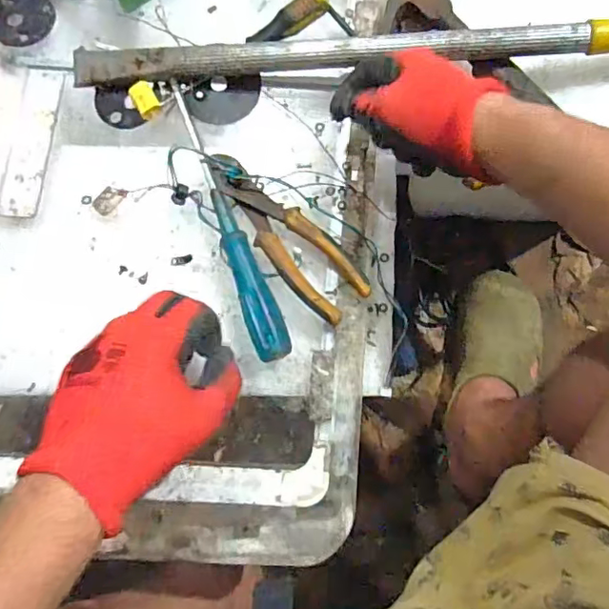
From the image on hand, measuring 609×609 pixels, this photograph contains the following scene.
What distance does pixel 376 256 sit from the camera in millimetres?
464

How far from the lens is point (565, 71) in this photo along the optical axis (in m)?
0.436

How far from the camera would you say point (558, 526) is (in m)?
0.372

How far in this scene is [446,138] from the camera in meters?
0.328

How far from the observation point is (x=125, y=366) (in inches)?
13.71

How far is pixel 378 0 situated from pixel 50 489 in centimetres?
44.9

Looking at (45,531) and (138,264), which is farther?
(138,264)

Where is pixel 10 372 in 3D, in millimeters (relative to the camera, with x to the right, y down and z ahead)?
(-223, 45, 478)

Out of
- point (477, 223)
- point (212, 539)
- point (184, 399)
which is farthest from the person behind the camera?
point (477, 223)

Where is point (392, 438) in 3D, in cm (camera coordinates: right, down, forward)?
(11.2, 15.6, 68.6)

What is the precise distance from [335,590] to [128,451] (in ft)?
1.356

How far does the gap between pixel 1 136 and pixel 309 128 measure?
259mm

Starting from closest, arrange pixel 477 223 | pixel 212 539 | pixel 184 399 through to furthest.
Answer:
pixel 184 399 < pixel 212 539 < pixel 477 223

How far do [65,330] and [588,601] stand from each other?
0.411 meters

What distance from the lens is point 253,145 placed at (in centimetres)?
47.2

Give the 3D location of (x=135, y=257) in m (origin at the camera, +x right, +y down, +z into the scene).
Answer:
(-0.135, -0.044, 0.477)

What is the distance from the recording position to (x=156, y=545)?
0.465 meters

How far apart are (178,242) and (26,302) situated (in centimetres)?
12.7

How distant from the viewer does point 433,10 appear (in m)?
0.444

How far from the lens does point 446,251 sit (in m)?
0.726

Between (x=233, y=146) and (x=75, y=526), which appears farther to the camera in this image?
(x=233, y=146)

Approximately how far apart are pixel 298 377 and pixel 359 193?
16.0 centimetres

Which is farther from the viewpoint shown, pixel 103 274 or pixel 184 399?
pixel 103 274
